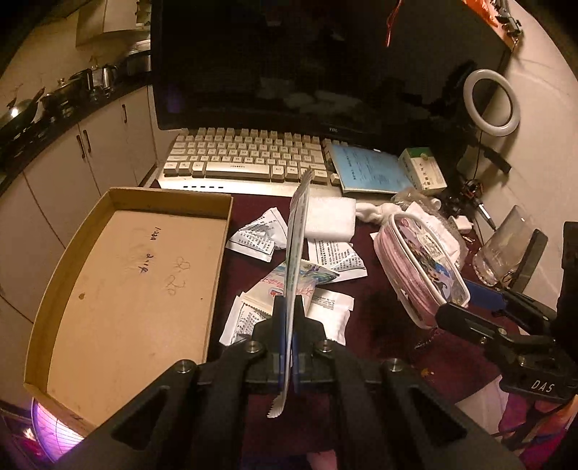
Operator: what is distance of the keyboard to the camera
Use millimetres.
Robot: 355
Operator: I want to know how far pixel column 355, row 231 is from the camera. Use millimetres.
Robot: 324
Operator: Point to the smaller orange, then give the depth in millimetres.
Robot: not found
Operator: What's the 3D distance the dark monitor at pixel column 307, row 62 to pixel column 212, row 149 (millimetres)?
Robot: 234
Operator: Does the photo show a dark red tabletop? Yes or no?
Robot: yes
